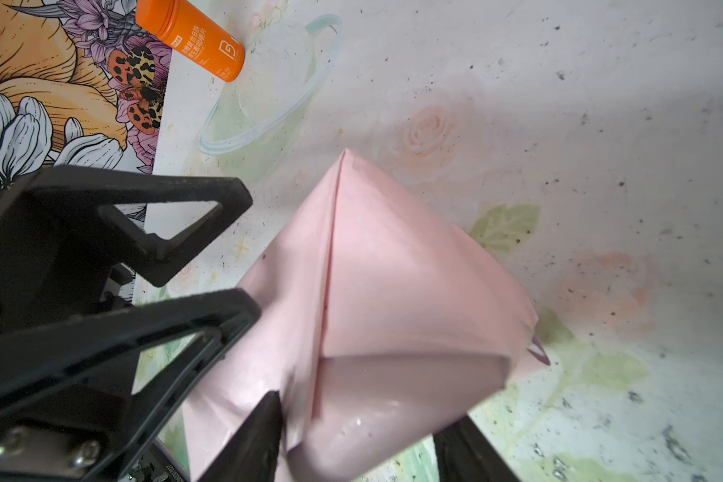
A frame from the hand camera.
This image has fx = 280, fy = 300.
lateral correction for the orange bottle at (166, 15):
left
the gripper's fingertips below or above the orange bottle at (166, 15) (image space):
below
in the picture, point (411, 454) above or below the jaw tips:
below
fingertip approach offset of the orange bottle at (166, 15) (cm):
32.6
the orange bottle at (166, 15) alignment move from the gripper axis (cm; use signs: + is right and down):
-20.7, -16.2
